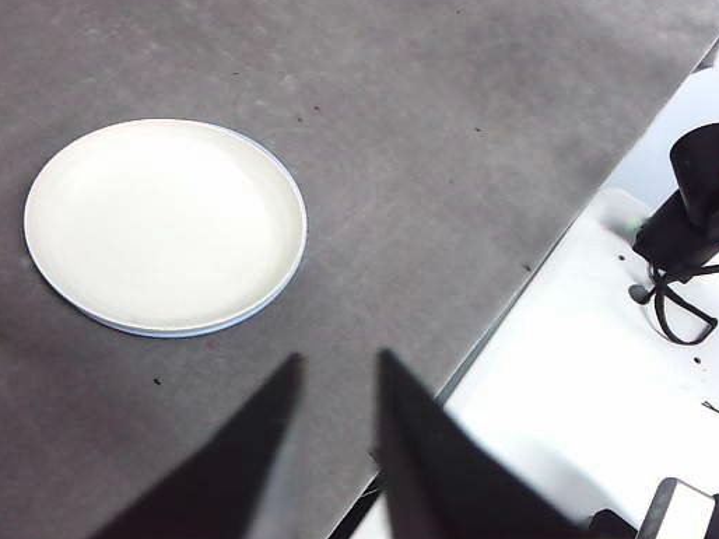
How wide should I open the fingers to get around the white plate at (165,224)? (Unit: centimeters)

roughly 20.8 cm

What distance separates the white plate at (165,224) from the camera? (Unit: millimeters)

Depth: 503 mm.

